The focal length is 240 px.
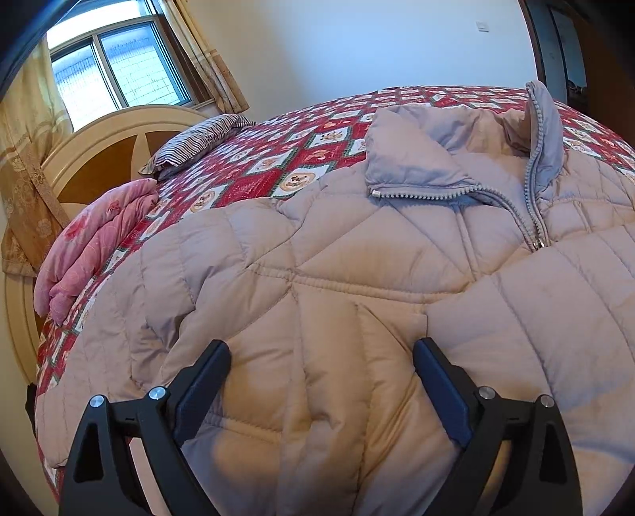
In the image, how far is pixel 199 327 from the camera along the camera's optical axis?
0.377 ft

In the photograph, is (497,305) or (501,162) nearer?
(497,305)

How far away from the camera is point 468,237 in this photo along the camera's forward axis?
0.12 metres

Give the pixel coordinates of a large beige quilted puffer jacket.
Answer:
(357, 258)

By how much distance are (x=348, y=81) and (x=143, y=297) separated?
1.96 m

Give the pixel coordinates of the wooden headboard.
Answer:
(111, 143)

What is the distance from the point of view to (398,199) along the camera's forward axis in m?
0.16

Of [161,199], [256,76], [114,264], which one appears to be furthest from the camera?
[256,76]

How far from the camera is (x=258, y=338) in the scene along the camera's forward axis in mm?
109

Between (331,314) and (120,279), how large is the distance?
20.8 centimetres

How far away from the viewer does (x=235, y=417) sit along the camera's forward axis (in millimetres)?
87

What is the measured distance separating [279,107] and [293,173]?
5.964ft

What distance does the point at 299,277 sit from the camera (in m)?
0.13

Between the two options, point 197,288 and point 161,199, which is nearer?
point 197,288

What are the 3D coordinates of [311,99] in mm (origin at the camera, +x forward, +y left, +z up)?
(1581, 70, 1374)

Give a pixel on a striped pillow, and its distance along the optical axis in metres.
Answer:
(198, 143), 0.922 metres

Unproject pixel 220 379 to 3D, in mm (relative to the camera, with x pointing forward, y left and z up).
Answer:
(91, 43, -45)

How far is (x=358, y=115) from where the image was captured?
20.28 inches

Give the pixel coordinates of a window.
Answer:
(118, 75)

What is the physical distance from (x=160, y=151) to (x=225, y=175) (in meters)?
0.81

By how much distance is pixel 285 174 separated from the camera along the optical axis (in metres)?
0.35

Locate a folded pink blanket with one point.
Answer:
[91,246]
